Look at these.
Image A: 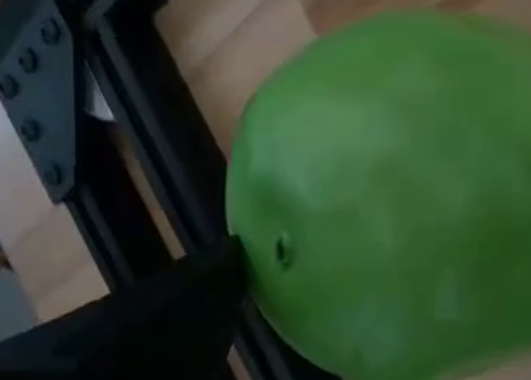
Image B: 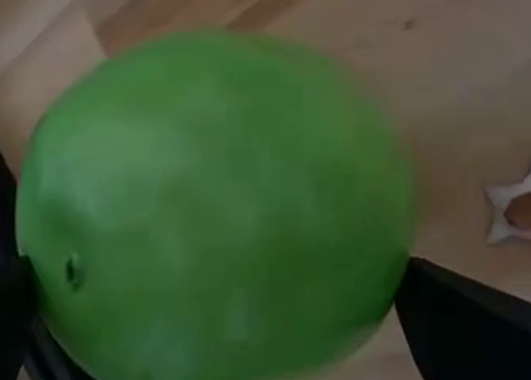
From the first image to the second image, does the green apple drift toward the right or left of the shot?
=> left
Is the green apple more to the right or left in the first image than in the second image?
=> right
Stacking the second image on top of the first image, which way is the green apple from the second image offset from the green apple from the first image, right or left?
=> left
